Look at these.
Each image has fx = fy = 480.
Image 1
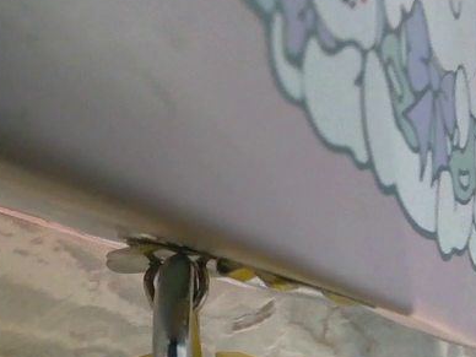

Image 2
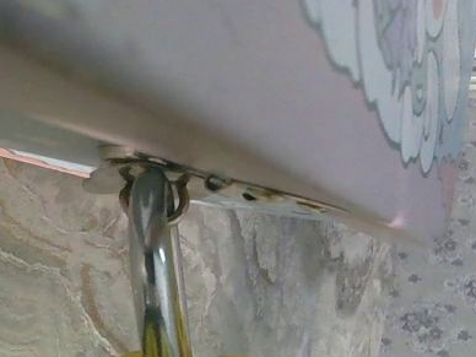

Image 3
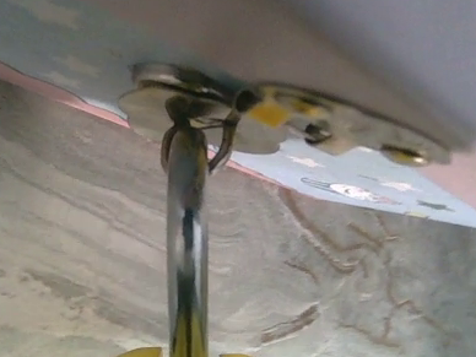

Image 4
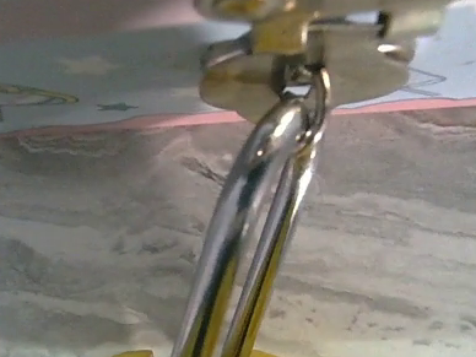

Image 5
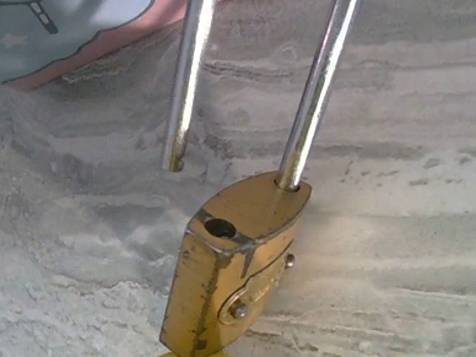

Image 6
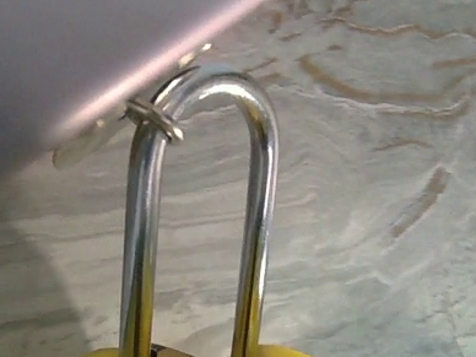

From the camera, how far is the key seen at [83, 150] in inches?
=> 3.8
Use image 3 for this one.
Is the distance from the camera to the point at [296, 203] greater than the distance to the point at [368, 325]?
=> no
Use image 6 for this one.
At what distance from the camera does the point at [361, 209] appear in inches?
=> 4.9
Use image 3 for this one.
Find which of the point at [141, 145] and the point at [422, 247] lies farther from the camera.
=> point at [422, 247]
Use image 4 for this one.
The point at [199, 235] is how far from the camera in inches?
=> 3.8
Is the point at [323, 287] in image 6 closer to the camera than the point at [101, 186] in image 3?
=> no
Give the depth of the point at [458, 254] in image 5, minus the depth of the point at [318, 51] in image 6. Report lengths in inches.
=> -1.1
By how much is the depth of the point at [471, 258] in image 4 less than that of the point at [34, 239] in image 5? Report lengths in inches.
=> 1.2
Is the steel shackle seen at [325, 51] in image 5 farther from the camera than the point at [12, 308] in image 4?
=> no
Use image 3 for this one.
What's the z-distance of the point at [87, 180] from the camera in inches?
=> 3.7
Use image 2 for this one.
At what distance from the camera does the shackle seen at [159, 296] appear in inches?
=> 2.4
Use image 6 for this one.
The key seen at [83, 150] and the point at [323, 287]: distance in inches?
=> 2.6
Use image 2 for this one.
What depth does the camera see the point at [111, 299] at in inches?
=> 5.2
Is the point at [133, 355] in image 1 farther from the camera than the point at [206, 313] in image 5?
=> yes
